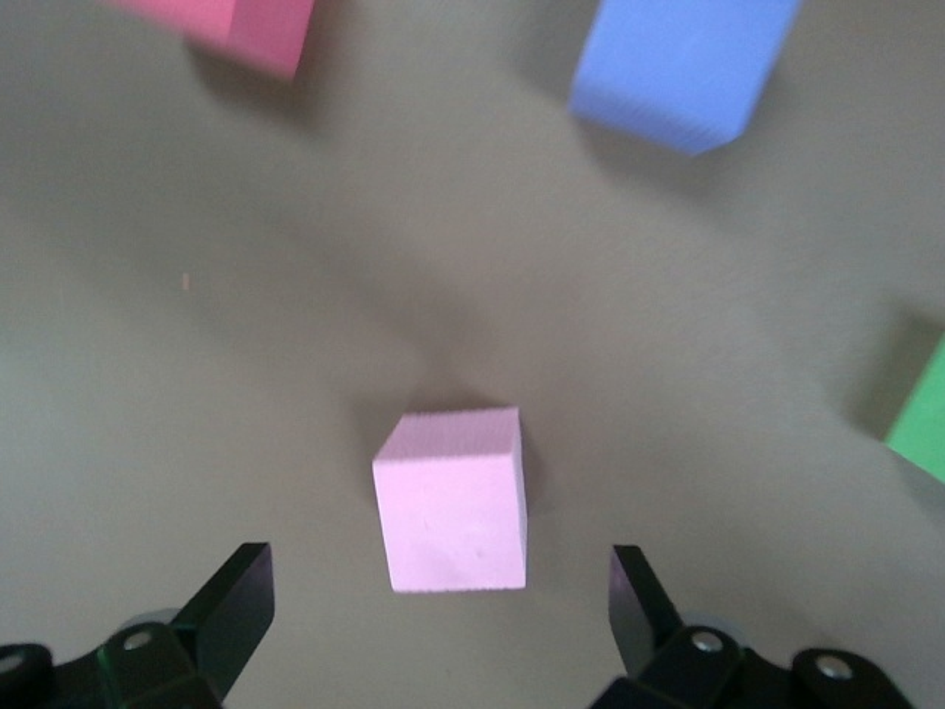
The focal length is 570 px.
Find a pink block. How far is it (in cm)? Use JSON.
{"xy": [448, 468], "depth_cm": 23.1}
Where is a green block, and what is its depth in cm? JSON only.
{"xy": [917, 435], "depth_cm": 25.6}
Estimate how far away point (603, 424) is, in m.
0.286
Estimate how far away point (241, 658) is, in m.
0.132
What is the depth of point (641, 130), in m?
0.241
